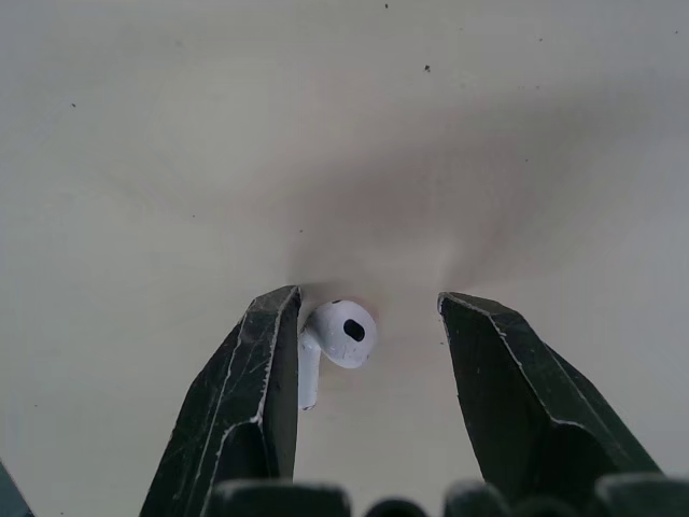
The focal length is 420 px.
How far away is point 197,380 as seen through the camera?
0.220 feet

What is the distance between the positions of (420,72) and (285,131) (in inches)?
1.26

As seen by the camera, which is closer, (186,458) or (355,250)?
(186,458)

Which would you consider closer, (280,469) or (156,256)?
(280,469)

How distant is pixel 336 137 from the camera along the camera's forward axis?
94 mm

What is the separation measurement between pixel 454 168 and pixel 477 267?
26mm

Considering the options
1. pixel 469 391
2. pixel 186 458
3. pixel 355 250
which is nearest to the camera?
pixel 186 458

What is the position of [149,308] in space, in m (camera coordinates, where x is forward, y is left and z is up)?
(0.105, 0.050, -0.012)

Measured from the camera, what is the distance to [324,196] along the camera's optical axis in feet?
0.324

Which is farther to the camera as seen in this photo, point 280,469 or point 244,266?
point 244,266

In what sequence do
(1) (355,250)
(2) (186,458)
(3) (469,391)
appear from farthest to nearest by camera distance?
(1) (355,250), (3) (469,391), (2) (186,458)

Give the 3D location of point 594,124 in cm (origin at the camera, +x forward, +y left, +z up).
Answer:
(9.7, -5.7, 3.2)

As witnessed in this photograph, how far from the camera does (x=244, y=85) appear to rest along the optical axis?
3.51 inches

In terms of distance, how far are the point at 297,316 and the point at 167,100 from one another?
5.7 centimetres

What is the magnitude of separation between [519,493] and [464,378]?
24 millimetres

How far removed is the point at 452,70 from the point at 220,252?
0.220 ft

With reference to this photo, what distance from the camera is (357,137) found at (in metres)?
0.094

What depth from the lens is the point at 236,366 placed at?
0.068m

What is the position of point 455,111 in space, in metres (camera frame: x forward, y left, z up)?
(0.094, -0.024, 0.034)

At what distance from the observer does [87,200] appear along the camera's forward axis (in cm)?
9.6

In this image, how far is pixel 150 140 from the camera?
0.092 meters

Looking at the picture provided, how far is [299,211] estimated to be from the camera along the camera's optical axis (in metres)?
0.099

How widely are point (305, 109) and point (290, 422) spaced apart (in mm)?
64
